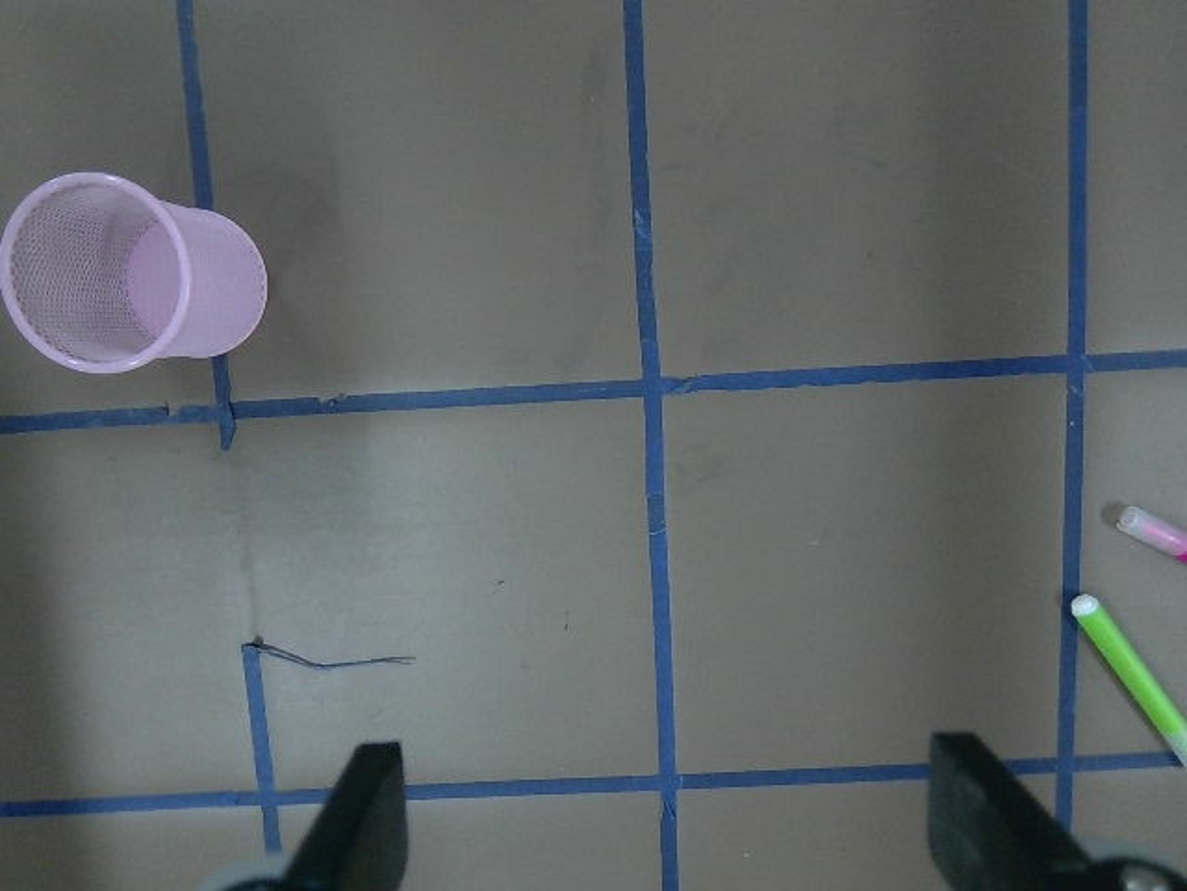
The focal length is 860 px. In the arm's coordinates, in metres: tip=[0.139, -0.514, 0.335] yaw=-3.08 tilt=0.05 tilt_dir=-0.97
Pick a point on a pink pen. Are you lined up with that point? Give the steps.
Pink pen: pixel (1139, 524)
Spot straight below the gripper: (634, 502)
Offset right in the picture ≈ 0.286 m
Offset up in the picture ≈ -0.018 m
Picture right, in the arm's axes = (cos(yaw), sin(yaw)) = (cos(-3.08), sin(-3.08)) = (-0.998, -0.062)
Picture up, in the arm's axes = (-sin(yaw), cos(yaw)) = (0.062, -0.998)
Move = offset right * picture right + offset up * picture up = 0.286 * (-0.998, -0.062) + (-0.018) * (0.062, -0.998) = (-0.287, 0.000) m
Target = tip + move = (0.139, -0.514) + (-0.287, 0.000) = (-0.148, -0.514) m
Length of the move = sqrt((-0.287)^2 + 0.000^2) = 0.287 m
Lined up (within 0.02 m)? 0.287 >= 0.02, so no
